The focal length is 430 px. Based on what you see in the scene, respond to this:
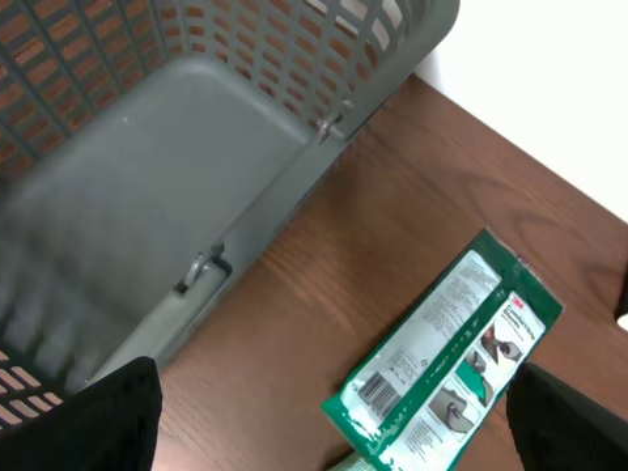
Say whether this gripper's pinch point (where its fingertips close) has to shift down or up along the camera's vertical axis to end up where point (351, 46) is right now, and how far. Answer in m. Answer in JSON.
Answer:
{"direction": "up", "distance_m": 0.201}

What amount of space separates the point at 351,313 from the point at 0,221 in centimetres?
37.5

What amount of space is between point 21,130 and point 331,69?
11.99 inches

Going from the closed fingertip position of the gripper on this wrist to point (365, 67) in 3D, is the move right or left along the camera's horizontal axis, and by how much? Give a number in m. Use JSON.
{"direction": "right", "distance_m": 0.042}

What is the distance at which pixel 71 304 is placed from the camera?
1.413 ft

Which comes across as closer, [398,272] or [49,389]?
[49,389]

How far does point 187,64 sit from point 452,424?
0.506 meters

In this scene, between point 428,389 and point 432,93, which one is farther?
point 432,93

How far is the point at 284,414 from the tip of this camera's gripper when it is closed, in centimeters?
37.1

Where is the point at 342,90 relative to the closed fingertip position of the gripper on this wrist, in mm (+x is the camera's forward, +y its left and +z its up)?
(324, -24, 177)

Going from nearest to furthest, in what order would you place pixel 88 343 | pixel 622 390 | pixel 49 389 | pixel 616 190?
pixel 49 389 < pixel 88 343 < pixel 622 390 < pixel 616 190

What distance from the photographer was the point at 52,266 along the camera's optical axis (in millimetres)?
440

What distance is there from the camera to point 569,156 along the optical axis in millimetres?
543

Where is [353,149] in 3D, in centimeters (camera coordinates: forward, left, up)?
(54.2, -5.2, 10.9)

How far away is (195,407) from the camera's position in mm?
426

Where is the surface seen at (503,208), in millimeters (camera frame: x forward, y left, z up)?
(544, -250, 35)

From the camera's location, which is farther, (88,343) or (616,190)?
(616,190)

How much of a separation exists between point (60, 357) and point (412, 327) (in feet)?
1.145

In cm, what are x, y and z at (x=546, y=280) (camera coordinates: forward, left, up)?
(51.8, -29.4, -5.7)

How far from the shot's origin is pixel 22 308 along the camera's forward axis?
42.5 centimetres

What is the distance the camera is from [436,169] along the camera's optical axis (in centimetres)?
54.9

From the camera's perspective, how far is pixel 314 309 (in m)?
0.471

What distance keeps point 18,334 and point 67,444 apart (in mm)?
429

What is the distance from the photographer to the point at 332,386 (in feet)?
1.468

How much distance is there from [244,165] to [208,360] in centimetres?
21.9

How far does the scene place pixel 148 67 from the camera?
19.63 inches

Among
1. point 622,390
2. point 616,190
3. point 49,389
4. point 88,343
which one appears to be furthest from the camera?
point 616,190
